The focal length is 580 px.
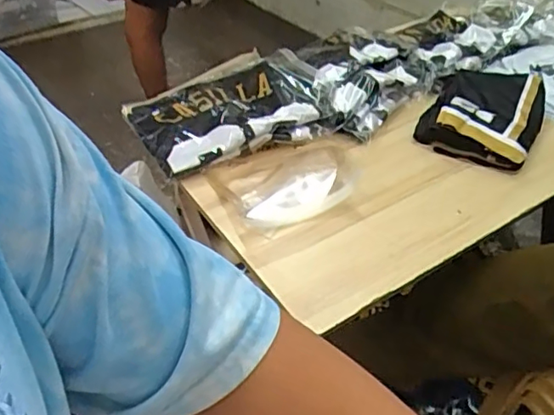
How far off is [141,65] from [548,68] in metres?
1.377

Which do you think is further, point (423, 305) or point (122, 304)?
point (423, 305)

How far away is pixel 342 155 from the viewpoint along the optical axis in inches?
39.19

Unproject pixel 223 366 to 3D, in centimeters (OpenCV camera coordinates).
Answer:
(-2.9, 8.4, 30.6)

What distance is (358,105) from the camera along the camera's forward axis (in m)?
1.064

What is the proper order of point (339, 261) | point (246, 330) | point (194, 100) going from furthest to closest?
point (194, 100)
point (339, 261)
point (246, 330)

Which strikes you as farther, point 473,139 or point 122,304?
point 473,139

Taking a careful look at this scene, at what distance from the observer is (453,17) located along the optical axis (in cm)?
131.3

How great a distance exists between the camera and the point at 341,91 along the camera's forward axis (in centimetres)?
106.1

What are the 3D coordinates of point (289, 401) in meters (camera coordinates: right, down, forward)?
(0.006, 0.102, 0.304)

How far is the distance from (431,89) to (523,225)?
0.615 meters

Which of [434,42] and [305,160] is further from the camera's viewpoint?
[434,42]

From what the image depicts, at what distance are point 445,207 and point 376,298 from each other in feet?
0.723

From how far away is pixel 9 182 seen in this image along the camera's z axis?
0.757 ft

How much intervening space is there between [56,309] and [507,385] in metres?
0.897

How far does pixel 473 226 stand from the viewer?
2.963ft

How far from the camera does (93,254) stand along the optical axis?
25.9 cm

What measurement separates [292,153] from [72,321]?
745 millimetres

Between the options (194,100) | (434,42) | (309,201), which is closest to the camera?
(309,201)

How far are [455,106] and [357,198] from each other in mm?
277

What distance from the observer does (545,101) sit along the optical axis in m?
1.160

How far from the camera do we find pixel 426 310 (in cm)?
95.9

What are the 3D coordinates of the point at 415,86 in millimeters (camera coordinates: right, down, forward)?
(276, -241, 1148)
